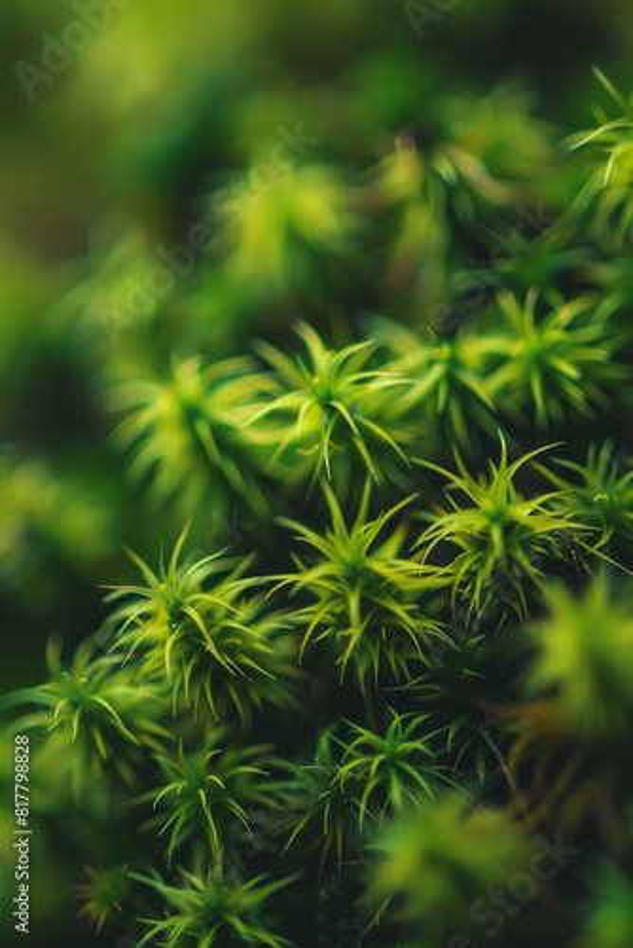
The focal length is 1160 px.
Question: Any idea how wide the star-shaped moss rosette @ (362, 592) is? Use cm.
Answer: 1.5 centimetres.

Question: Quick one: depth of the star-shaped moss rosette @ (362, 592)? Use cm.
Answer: 8.4 centimetres.

